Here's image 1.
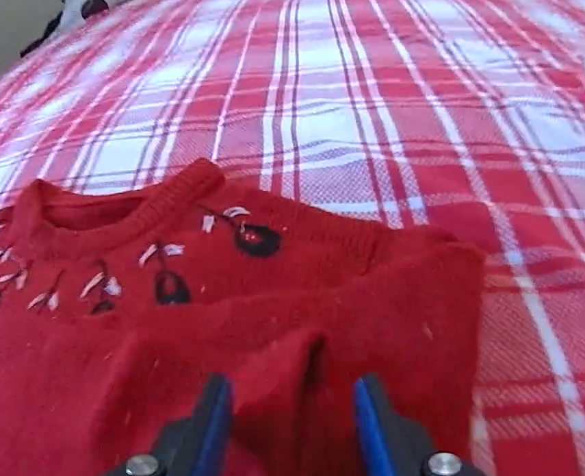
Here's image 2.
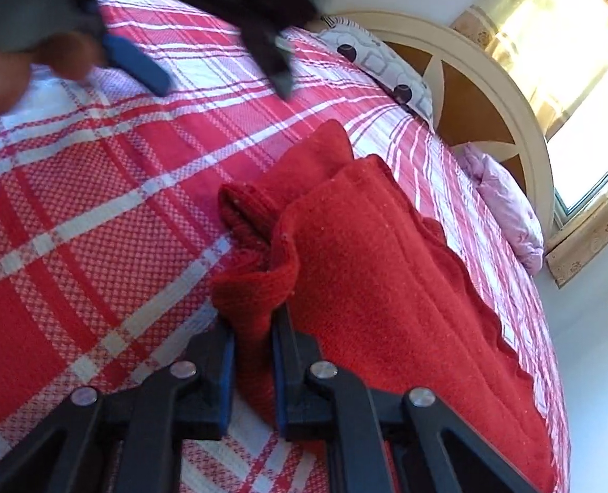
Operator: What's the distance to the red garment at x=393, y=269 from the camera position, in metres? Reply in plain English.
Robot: The z-distance from the camera to the red garment at x=393, y=269 is 0.175m.
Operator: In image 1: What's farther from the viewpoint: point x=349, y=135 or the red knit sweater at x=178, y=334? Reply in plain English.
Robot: Given point x=349, y=135 and the red knit sweater at x=178, y=334, the farther one from the lens is point x=349, y=135.
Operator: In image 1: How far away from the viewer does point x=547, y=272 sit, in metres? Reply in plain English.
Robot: Point x=547, y=272 has a depth from the camera of 0.174m.
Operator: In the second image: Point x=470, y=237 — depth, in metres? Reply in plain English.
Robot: In camera coordinates, point x=470, y=237 has a depth of 0.559m.
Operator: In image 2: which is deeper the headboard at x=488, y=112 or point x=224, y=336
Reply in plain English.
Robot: Of the headboard at x=488, y=112 and point x=224, y=336, the more remote from the camera is the headboard at x=488, y=112.
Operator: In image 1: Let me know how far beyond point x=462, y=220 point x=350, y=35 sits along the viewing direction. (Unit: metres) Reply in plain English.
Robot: Measured from the camera, point x=350, y=35 sits behind point x=462, y=220 by 0.228m.
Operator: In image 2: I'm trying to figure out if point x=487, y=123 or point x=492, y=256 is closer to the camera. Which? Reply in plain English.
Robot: Looking at point x=487, y=123 and point x=492, y=256, the camera sits closer to point x=492, y=256.
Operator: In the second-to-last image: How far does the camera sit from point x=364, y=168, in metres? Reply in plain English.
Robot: In camera coordinates, point x=364, y=168 has a depth of 0.247m.
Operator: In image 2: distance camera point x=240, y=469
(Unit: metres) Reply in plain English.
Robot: Measured from the camera, point x=240, y=469 is 0.086m away.
